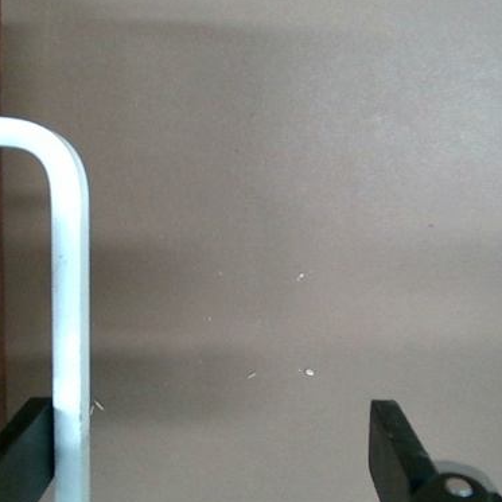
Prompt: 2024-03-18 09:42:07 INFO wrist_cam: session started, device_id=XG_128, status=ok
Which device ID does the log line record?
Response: The log line records the device ID XG_128.

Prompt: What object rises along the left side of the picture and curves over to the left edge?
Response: A white bent bar

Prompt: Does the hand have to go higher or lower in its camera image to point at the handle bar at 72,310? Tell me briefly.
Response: It's up.

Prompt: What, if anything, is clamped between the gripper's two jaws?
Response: Nothing; the jaws are open

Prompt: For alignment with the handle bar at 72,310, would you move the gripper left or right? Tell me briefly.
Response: From what I can see, left.

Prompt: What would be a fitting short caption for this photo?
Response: Open gripper beside a curved white bar

